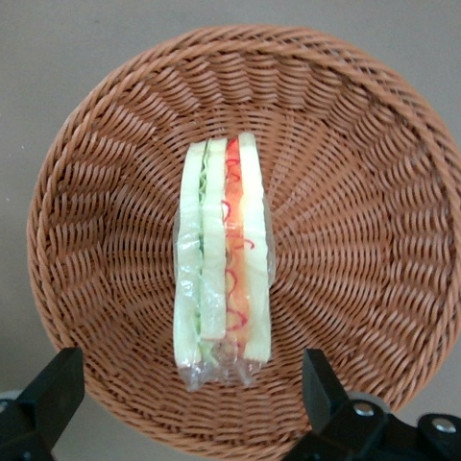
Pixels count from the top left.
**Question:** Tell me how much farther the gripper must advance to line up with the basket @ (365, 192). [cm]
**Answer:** Roughly 12 cm

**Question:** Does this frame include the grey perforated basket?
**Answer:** No

